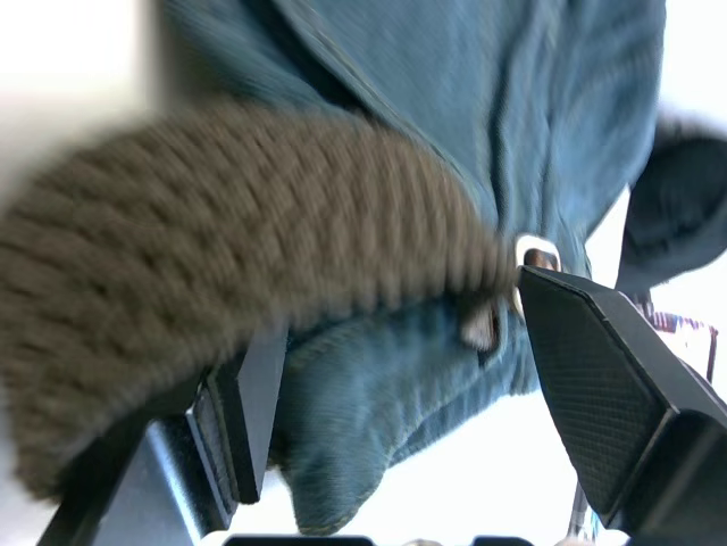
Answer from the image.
Could you estimate how far the silver buckle seen at 535,253 is from the camera?

Roughly 5.6 in.

Estimate the camera's range to the spot at pixel 21,295.

Roughly 2.5 in.

How far is the spot at pixel 309,233 from me, looking through this camera?

Roughly 2.4 in.

Please tell me the depth of the spot at pixel 397,378 as seen from the camera.

Roughly 4.7 in.

dist the silver buckle seen at 535,253 to the spot at pixel 362,387?

Roughly 2.8 in.

Estimate the distance between the camera and the spot at pixel 245,208.

Roughly 2.4 in.

